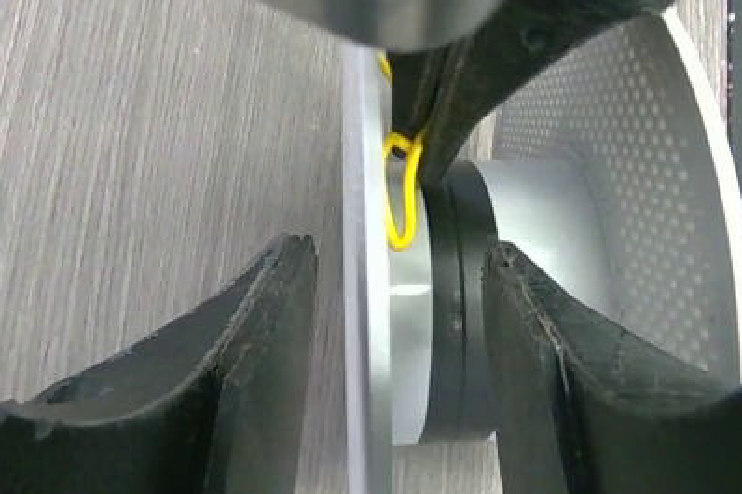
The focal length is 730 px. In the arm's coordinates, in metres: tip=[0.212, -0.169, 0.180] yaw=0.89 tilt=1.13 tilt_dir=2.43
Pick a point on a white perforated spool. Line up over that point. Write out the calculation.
White perforated spool: pixel (625, 107)
Going straight down, the gripper lands at: (397, 255)
Gap right in the picture ≈ 0.059 m
Gap up in the picture ≈ 0.040 m
Picture right, in the arm's axes = (cos(yaw), sin(yaw)) = (cos(0.89), sin(0.89)) = (0.629, 0.777)
Picture up, in the arm's axes = (-sin(yaw), cos(yaw)) = (-0.777, 0.629)
Move = gap right × picture right + gap up × picture up = 0.059 × (0.629, 0.777) + 0.040 × (-0.777, 0.629) = (0.006, 0.071) m
Target = tip + move = (0.212, -0.169) + (0.006, 0.071) = (0.218, -0.098) m
Length of the move = √(0.006² + 0.071²) = 0.071 m
Already lined up (within 0.02 m)? 0.071 ≥ 0.02, so no
